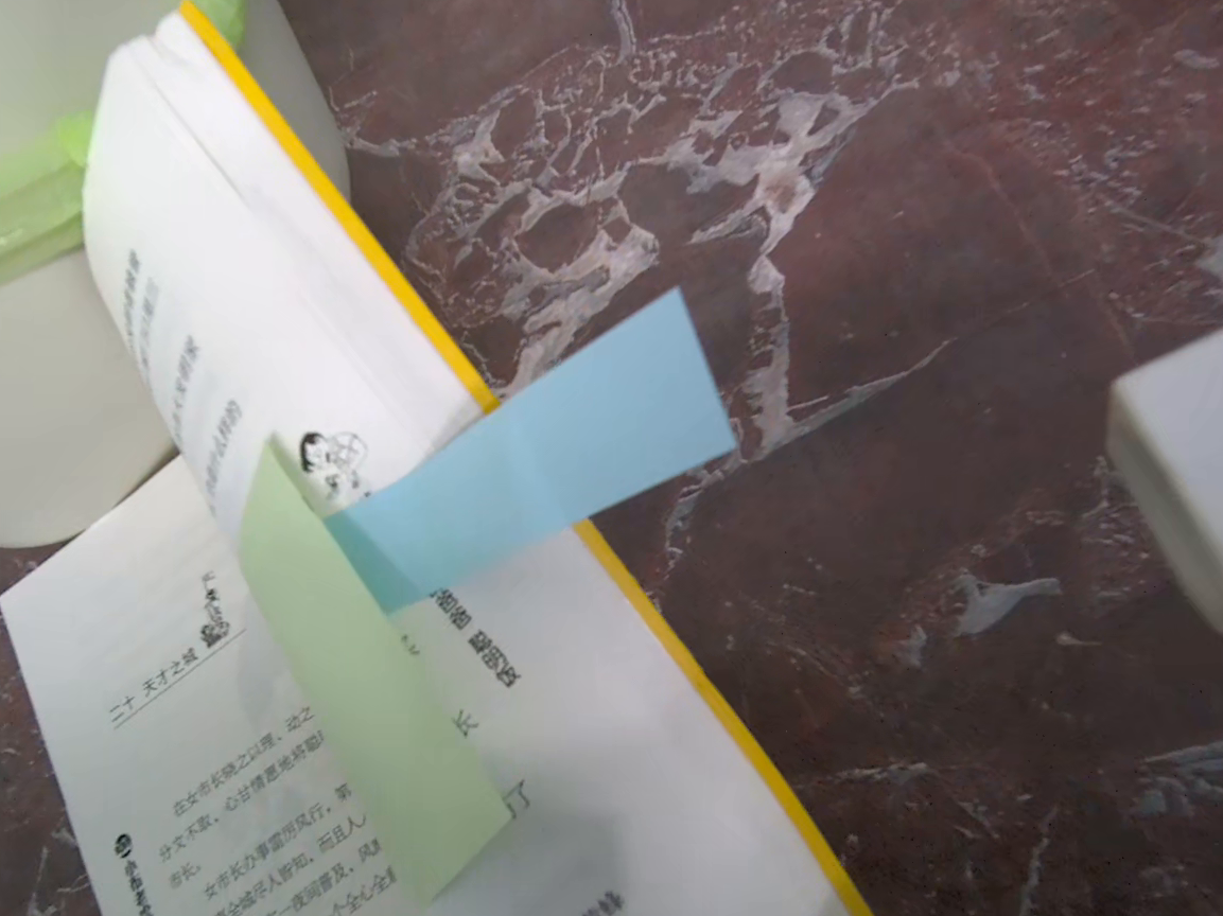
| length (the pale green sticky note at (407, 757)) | 7.8 cm |
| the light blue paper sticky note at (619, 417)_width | 1.9 cm |
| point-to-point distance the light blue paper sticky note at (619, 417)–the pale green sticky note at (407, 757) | 7.0 cm |
